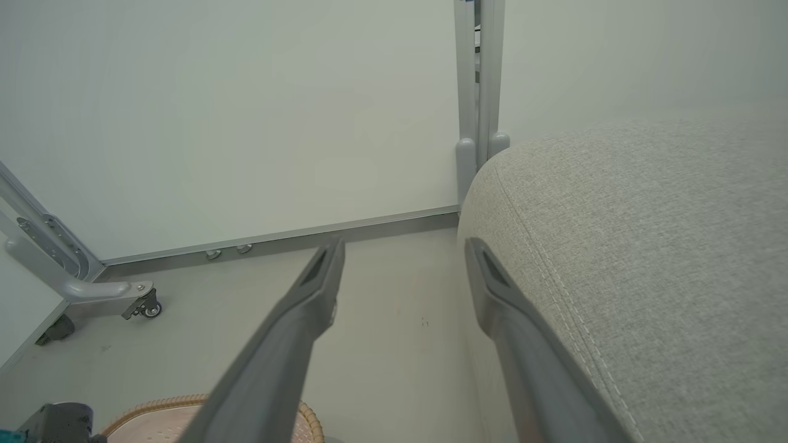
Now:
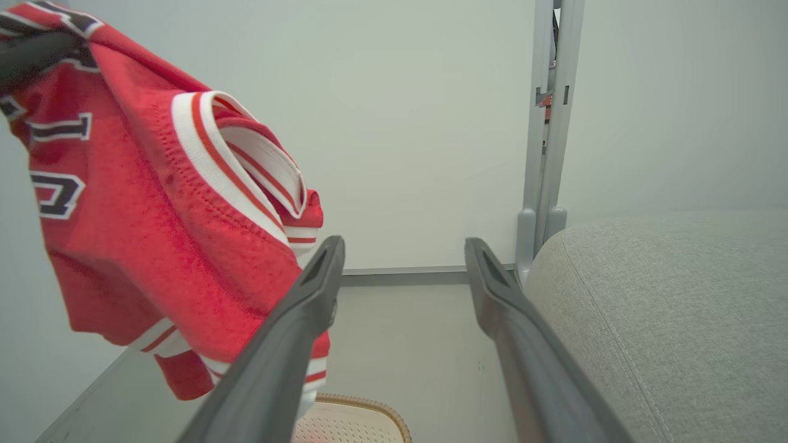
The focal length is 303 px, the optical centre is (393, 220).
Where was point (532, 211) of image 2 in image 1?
[471, 141]
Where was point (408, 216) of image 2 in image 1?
[328, 163]
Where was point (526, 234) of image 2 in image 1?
[467, 168]
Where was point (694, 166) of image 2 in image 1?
[646, 71]
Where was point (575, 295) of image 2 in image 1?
[508, 233]
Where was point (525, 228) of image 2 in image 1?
[465, 162]
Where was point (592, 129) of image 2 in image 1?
[532, 30]
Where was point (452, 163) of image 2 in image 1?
[370, 89]
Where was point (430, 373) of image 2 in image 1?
[367, 338]
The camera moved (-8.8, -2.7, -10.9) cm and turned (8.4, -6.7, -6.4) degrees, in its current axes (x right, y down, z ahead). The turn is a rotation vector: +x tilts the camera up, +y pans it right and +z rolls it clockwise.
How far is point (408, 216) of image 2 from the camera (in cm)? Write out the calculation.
Same point in image 1: (328, 163)
Lens distortion: small
With the camera's turn undone = (328, 163) rotated by (-8.4, 6.7, 6.4) degrees = (369, 204)
Shift in x = 369 - 408 = -39 px
Pixels from centre = 369 - 393 = -24 px
Depth = (focal length × move right - pixels from centre × move ahead) / shift = (303 × (-8.8) - (-24) × (-10.9)) / (-39) = (-2666.4 - 261.6) / (-39) = -2928 / (-39) = 75.1 cm
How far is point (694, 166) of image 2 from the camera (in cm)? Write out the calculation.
Same point in image 1: (646, 71)
Lens distortion: too large to triangulate
Depth ≈ 61.4 cm
